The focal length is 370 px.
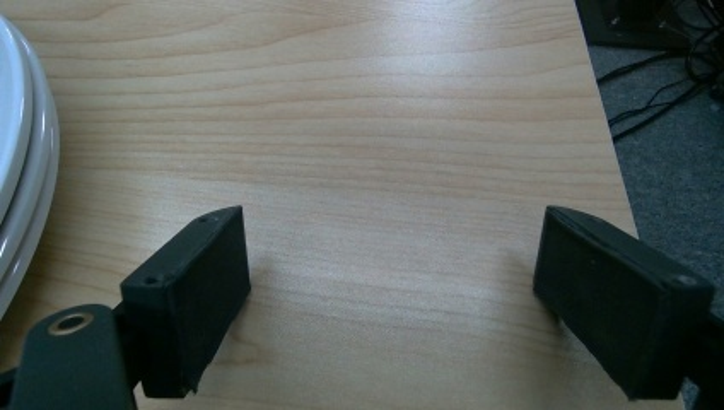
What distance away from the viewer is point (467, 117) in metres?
0.13

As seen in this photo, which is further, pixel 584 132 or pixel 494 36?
pixel 494 36

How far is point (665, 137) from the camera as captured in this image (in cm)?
99.8

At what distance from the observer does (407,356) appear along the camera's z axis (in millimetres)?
94

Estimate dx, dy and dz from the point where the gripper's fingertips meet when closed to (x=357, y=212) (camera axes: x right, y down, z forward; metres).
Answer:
(-0.010, -0.004, 0.002)

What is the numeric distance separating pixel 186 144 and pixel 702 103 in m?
1.41

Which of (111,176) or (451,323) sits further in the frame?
(111,176)

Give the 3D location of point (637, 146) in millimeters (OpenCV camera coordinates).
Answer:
(739, -157, 985)

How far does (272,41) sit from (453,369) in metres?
0.14

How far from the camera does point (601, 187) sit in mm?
117

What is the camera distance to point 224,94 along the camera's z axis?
0.453 feet

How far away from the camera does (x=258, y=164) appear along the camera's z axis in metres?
0.12

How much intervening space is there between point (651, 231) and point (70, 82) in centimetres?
107.8

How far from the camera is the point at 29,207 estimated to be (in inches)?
3.66

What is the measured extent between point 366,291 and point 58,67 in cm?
15.0

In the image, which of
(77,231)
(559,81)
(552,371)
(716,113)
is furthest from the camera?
(716,113)

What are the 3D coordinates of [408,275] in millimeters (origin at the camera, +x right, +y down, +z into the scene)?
(13, 20, 104)

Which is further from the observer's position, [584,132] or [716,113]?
[716,113]

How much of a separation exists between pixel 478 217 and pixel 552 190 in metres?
0.03

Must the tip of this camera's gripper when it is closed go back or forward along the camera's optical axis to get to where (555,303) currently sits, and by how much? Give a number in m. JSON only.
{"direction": "back", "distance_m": 0.029}

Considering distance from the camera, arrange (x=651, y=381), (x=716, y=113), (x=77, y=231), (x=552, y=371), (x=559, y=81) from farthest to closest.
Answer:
1. (x=716, y=113)
2. (x=559, y=81)
3. (x=77, y=231)
4. (x=552, y=371)
5. (x=651, y=381)

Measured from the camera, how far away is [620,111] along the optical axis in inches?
41.06

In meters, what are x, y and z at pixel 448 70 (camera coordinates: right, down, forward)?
(0.033, -0.052, 0.143)

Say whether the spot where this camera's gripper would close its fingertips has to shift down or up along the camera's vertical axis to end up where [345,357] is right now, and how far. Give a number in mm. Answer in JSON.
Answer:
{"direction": "down", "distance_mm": 32}

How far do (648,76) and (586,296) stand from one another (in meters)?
1.38

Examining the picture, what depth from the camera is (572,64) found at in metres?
0.14

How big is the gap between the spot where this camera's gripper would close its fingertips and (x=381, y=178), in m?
0.02
